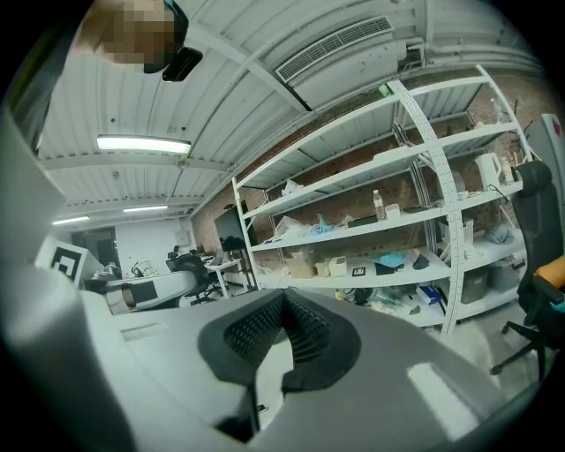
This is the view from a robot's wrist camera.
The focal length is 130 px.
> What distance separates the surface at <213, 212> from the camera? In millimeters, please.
~3369 mm
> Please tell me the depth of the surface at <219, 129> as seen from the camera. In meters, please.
~1.645 m
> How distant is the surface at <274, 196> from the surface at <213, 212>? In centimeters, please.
~221.7 cm
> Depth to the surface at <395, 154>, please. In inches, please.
~25.2 in
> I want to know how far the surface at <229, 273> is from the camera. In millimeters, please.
~3138 mm
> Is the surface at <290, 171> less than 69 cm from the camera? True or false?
false
